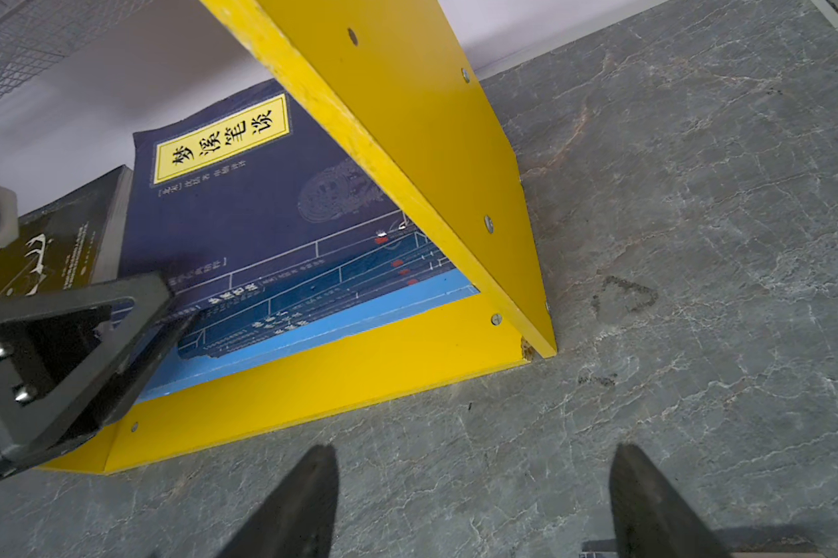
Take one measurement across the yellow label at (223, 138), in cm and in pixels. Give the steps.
Real span ≈ 9.6 cm
Edges: (155, 166), (287, 112)
Span in pixels = √((287 - 155)² + (166 - 112)²) = 143 px
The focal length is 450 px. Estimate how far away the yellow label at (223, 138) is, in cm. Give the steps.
Depth = focal length · real span / span in pixels = 450 · 9.6 / 143 = 30.2 cm
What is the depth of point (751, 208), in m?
0.346
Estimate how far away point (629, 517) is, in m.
0.076
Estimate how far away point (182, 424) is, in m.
0.462
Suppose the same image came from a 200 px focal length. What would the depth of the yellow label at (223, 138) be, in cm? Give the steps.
Depth = focal length · real span / span in pixels = 200 · 9.6 / 143 = 13.4 cm
